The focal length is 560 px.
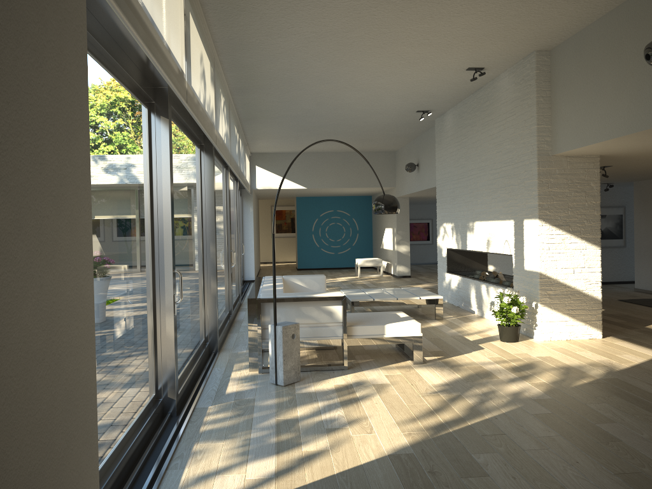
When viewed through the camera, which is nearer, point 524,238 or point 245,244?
point 524,238

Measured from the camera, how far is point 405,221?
13648mm

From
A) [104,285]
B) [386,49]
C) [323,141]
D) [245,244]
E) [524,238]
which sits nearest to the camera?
[104,285]

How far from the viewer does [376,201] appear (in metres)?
5.61

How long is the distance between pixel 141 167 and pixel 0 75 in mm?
2303

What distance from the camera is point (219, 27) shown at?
5033mm

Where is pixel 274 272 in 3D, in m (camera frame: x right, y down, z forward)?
(-0.40, 0.28, 4.45)

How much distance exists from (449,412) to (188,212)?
2668mm

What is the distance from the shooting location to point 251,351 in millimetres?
4920

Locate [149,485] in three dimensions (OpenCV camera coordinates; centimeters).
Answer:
(-86, 122, 277)

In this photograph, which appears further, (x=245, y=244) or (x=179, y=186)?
(x=245, y=244)

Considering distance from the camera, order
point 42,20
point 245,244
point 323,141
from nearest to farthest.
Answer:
1. point 42,20
2. point 323,141
3. point 245,244

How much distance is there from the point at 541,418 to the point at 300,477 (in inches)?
66.7

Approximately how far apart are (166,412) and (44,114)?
2.78 m

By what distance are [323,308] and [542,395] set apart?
1.89 metres

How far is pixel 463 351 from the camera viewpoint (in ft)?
18.2

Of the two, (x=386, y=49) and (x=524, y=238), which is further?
(x=524, y=238)

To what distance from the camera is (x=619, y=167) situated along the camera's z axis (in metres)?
7.34

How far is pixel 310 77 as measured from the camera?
6792mm

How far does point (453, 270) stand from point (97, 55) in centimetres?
734

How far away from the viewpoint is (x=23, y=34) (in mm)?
1394

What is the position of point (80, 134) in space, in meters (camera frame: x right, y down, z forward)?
(-0.78, -0.32, 1.79)

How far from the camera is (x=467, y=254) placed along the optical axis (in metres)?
9.18
